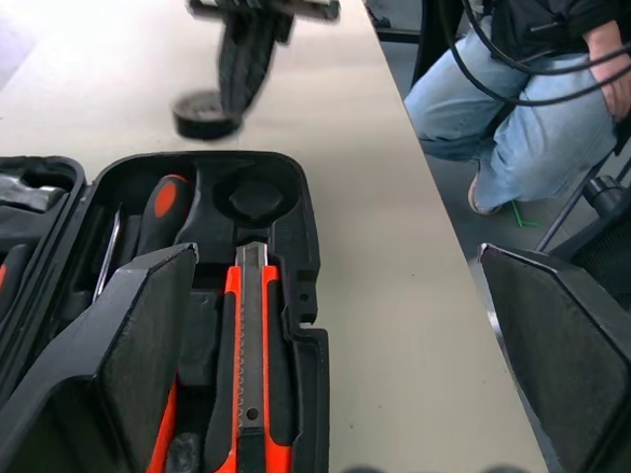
**Question:** Work out how far pixel column 136, row 262 is from the camera's viewpoint. Give it in inches. Answer in a sentence.
**Answer:** The scene depth at pixel column 136, row 262 is 3.3 in.

**Question:** What's the distance to pixel column 388, row 332 from the camera position (inches)? Answer in a sentence.
**Answer:** The distance between the camera and pixel column 388, row 332 comes out to 9.4 in.

**Question:** Depth of pixel column 464, row 378 from the viewer (inches)? Answer in a sentence.
**Answer:** From the lens, pixel column 464, row 378 is about 8.7 in away.

